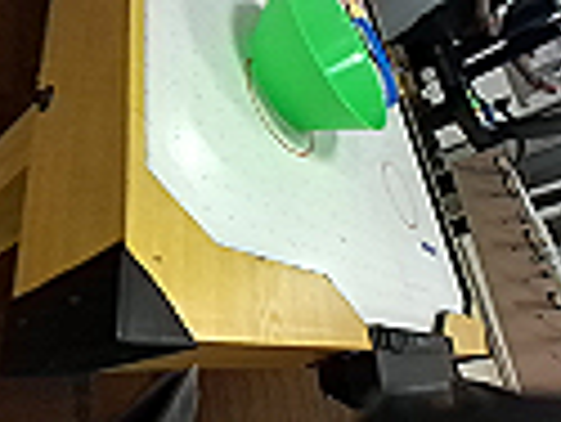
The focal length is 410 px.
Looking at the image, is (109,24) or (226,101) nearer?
(109,24)

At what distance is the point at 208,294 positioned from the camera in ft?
0.767

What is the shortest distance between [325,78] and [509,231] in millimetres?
2094

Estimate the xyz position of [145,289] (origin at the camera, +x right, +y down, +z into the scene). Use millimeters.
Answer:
(-67, 39, 200)

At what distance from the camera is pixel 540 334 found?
1.862 meters

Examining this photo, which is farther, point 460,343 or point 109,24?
point 460,343

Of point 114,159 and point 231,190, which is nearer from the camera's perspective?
point 114,159

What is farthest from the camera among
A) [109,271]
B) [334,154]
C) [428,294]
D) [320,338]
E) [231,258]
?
[428,294]

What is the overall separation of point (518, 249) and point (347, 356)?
2.012m

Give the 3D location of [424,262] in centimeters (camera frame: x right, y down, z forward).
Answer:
(23.3, 8.4, 68.2)

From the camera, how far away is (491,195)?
2.259 meters

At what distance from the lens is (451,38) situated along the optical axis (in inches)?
90.68

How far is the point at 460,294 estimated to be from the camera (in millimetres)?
778

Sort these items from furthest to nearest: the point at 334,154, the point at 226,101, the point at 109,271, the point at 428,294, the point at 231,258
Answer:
the point at 428,294, the point at 334,154, the point at 226,101, the point at 231,258, the point at 109,271

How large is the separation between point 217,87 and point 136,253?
8.12 inches

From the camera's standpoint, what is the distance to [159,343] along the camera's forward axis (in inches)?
7.70

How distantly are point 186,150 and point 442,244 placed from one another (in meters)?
0.659

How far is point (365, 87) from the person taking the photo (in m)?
0.524

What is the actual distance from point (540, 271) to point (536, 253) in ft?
0.300

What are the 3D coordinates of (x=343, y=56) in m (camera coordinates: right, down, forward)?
(0.080, -0.199, 0.529)

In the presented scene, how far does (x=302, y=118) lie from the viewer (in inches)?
17.22

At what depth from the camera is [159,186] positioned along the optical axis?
234 mm

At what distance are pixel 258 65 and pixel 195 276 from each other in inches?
10.66
